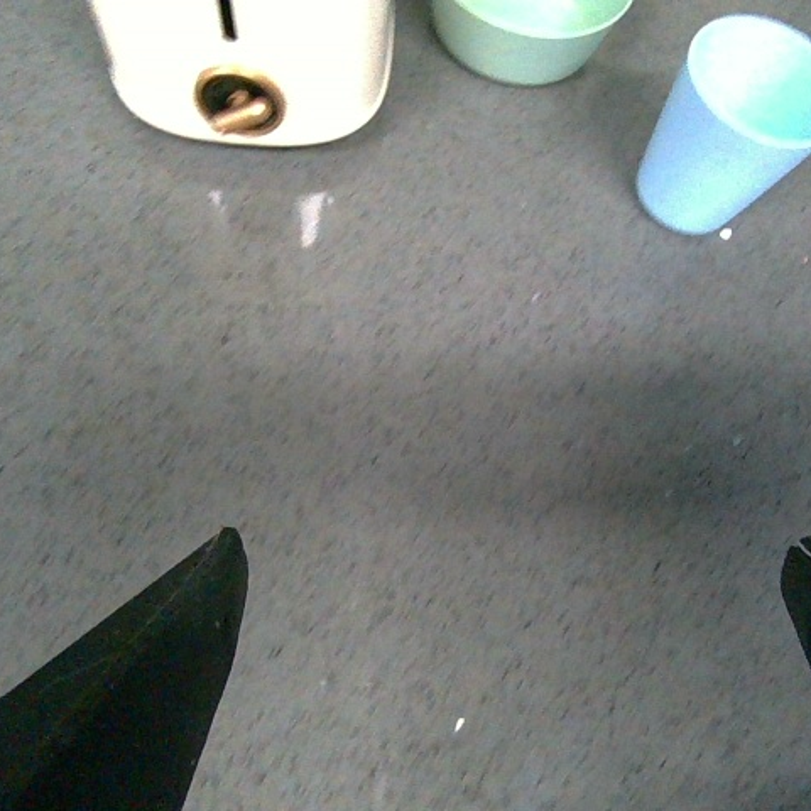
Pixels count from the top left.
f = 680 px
how far to the toaster at column 225, row 71 from the fingertips
(1) 2.3 inches (2) 4.8 inches (3) 10.1 inches
-> (3)
how far to the blue cup from the fingertips
(1) 24.6 inches (2) 13.0 inches
-> (2)
how far to the mint-green bowl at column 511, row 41 from the fingertips
(1) 3.7 inches (2) 23.6 inches (3) 6.9 inches (4) 12.7 inches
-> (4)
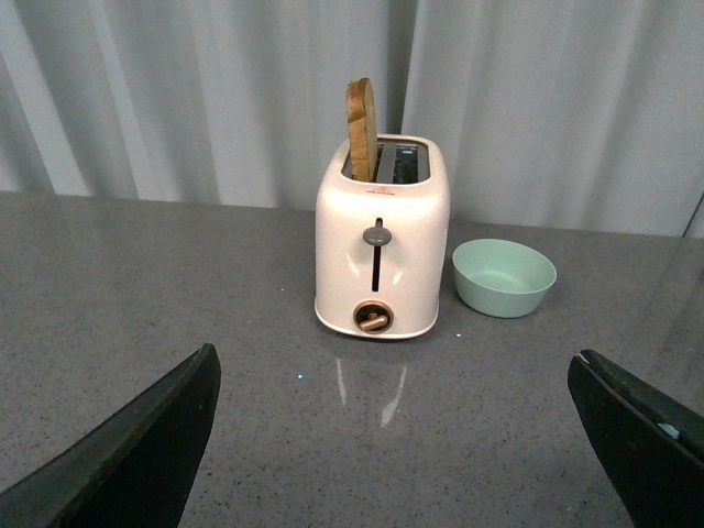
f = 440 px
how far to the toaster from the fingertips
(1) 21.1 inches (2) 10.8 inches
-> (2)
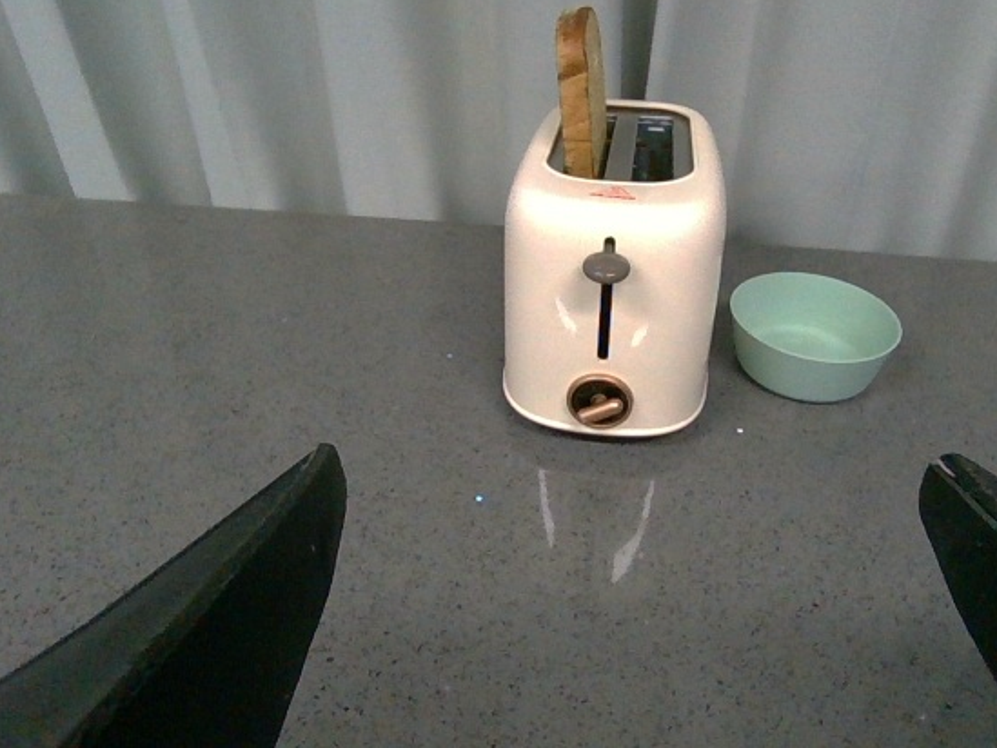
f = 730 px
how far to the bread slice from the fingertips
(1) 47.1 inches (2) 7.8 inches (3) 14.2 inches (4) 25.9 inches
-> (3)
